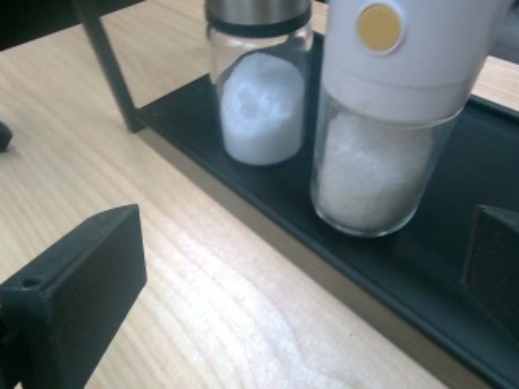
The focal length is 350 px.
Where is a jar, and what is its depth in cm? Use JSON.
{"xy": [258, 29], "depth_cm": 15.9}
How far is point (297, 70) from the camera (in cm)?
18.4
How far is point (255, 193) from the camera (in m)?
0.203
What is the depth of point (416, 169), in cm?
15.4
